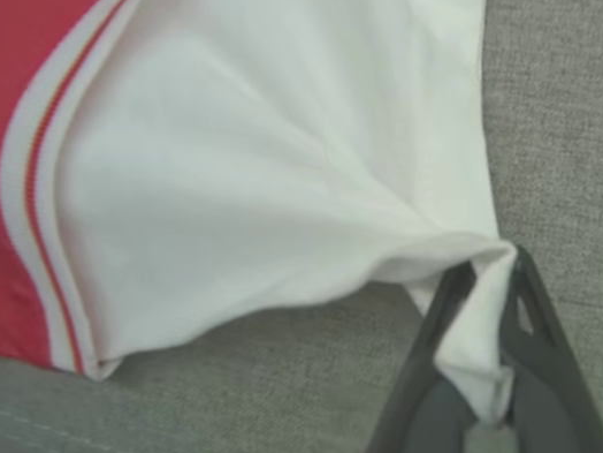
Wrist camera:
Need depth of the point at (x=143, y=37) from the camera. Reply in plain English.
Looking through the camera, the point at (x=143, y=37) is about 15.0 cm away.
How far are the point at (x=68, y=429) and the point at (x=243, y=114) from each other? Reply in plain English.
The direct distance between the point at (x=68, y=429) and the point at (x=243, y=114) works out to 9.4 cm.
distance from camera to the point at (x=260, y=323)? Reply in plain English.
The point at (x=260, y=323) has a depth from the camera of 15.0 cm.
What's the distance to the point at (x=315, y=227) from the camera position? Reply in plain English.
The distance from the camera to the point at (x=315, y=227) is 12.7 cm.
What is the direct line distance between the point at (x=71, y=308) and the point at (x=91, y=149)? Reply in plain English.
The straight-line distance between the point at (x=71, y=308) and the point at (x=91, y=149) is 4.0 cm.
Depth estimate for the point at (x=91, y=149), please. Reply in plain English.
Looking through the camera, the point at (x=91, y=149) is about 14.7 cm away.
